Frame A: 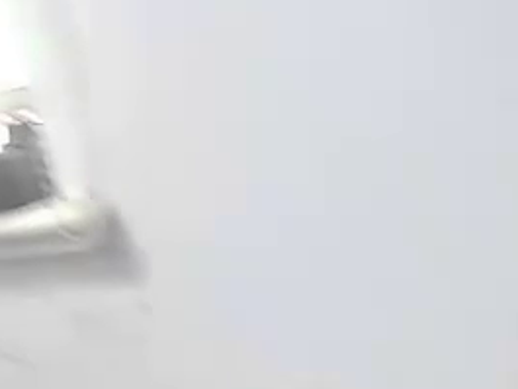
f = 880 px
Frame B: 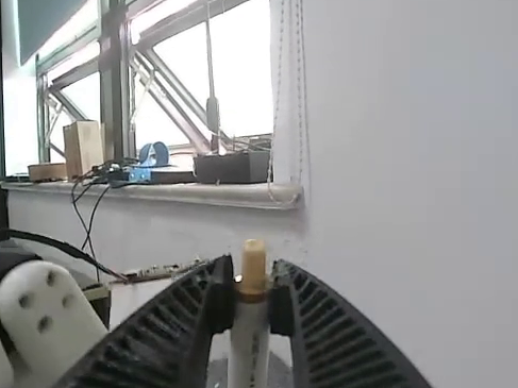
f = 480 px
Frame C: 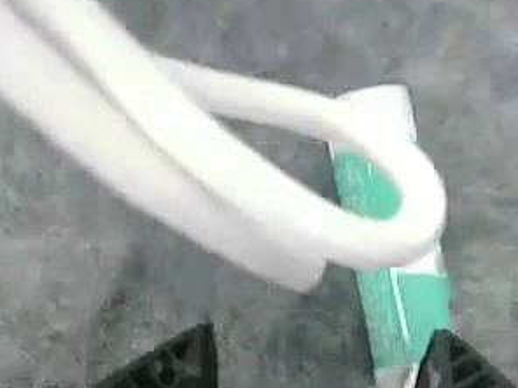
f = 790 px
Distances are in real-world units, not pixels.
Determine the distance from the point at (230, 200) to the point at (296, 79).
10.0 centimeters.
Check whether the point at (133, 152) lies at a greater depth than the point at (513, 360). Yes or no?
No.
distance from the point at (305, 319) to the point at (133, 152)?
9.4 centimeters.
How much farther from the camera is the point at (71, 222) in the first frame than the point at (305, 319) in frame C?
55.8 centimeters.
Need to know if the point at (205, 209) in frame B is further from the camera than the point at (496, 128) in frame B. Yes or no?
Yes.
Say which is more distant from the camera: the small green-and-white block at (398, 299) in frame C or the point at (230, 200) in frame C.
The small green-and-white block at (398, 299) in frame C.
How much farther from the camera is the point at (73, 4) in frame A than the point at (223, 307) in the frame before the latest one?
58.4 centimeters.
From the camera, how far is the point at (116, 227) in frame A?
74.7 centimeters.
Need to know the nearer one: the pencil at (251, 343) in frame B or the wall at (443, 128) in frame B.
The pencil.
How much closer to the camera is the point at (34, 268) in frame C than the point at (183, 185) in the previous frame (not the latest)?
75.7 centimeters.
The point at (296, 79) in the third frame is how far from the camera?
19.6 centimeters.
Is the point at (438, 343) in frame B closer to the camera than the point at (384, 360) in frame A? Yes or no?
Yes.
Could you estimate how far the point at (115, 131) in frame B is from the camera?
159.1 centimeters.
